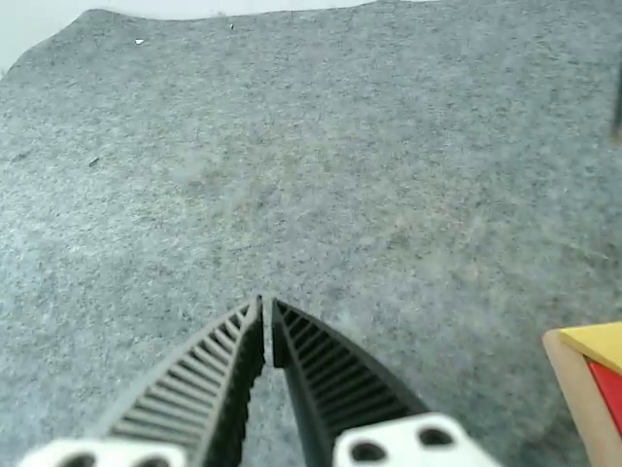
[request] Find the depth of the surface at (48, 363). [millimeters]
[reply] 224 mm
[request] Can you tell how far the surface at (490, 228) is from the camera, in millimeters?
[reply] 224 mm
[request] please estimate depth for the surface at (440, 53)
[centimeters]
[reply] 32.9 cm
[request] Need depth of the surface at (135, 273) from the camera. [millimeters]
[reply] 252 mm
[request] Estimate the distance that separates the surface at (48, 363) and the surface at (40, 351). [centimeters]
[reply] 1.0 cm
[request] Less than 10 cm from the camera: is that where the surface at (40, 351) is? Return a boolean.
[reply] false
